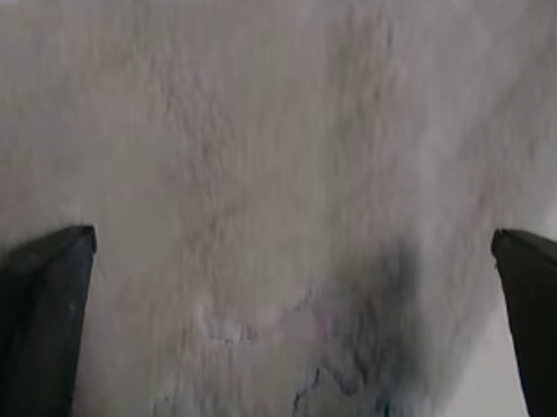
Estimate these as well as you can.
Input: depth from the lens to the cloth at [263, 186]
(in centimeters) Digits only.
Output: 15.7
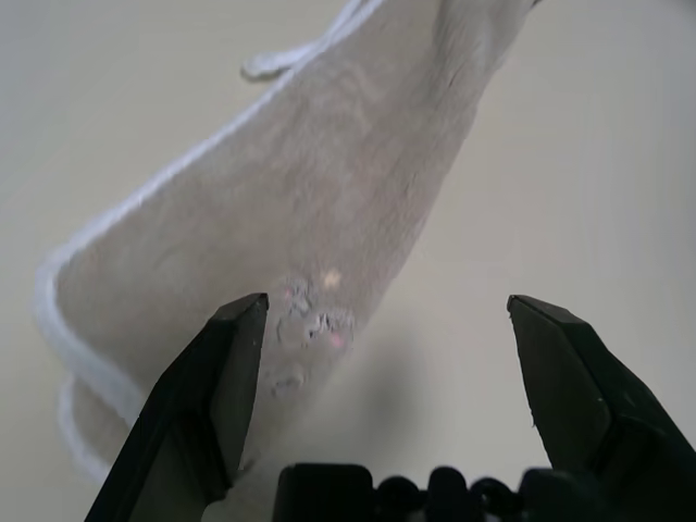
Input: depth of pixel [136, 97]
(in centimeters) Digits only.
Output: 24.5
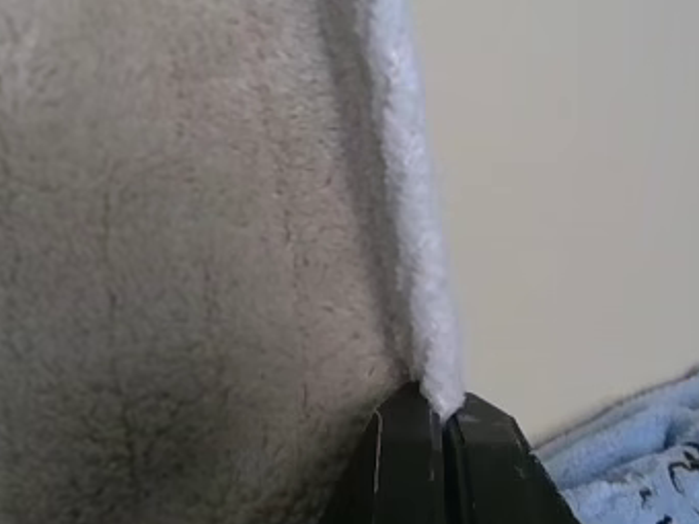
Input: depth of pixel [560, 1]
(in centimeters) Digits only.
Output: 21.2
